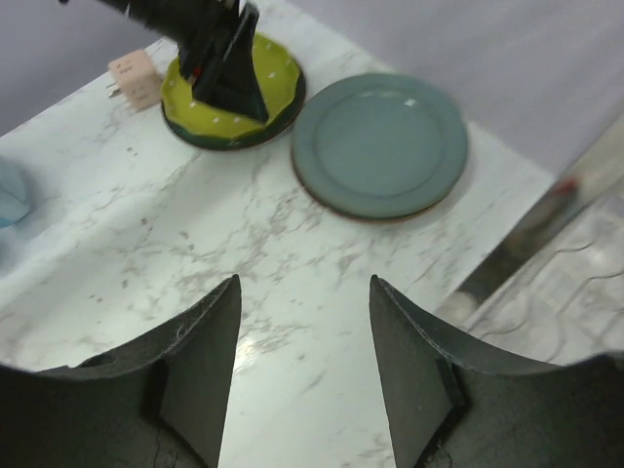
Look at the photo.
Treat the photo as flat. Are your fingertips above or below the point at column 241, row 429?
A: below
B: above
B
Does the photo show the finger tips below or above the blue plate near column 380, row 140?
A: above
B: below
B
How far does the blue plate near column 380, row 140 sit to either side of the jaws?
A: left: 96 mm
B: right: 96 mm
B
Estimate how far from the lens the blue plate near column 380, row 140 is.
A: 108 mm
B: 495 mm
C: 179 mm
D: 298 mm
B
